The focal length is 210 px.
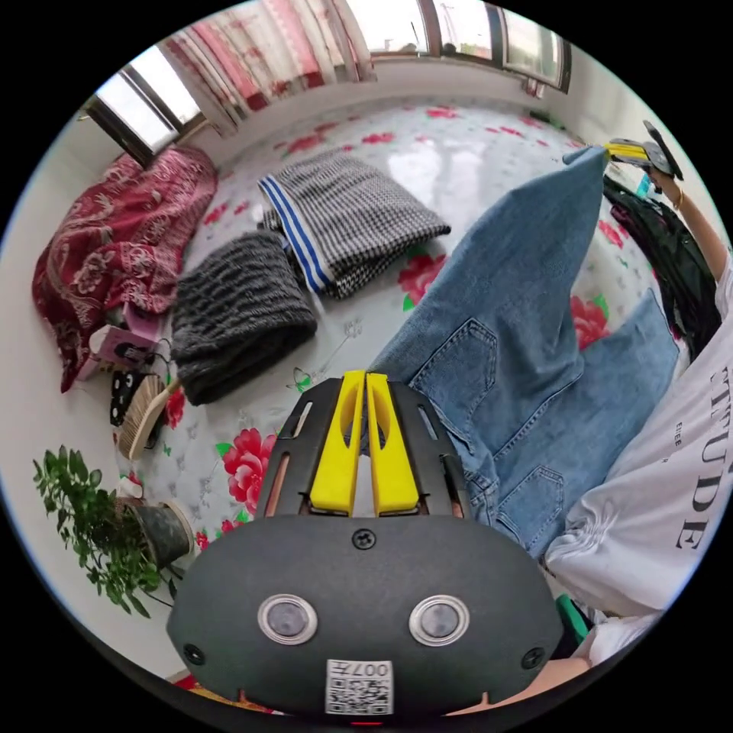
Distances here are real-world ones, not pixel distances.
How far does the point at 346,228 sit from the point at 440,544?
21.05 inches

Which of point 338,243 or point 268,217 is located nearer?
point 338,243

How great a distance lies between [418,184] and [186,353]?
809mm

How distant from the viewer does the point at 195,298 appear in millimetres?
394

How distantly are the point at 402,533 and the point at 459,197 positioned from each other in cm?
76.8

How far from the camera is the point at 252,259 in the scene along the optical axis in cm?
37.5

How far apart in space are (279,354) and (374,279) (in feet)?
0.906

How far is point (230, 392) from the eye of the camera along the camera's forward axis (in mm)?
480

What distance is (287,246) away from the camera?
0.461 metres

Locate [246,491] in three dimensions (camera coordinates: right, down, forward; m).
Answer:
(-0.302, 0.290, 0.426)

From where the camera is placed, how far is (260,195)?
649 millimetres

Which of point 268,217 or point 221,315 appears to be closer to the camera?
point 221,315

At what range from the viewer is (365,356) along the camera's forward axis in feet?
1.440

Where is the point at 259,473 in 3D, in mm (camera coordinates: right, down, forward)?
(-257, 232, 428)

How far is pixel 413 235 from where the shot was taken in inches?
15.67

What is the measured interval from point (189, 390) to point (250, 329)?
242mm

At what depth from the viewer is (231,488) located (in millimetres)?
434

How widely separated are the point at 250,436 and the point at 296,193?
27.79 inches

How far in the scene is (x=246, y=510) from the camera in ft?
1.366

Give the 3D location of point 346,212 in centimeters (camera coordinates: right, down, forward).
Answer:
(-5.6, -38.0, 42.8)
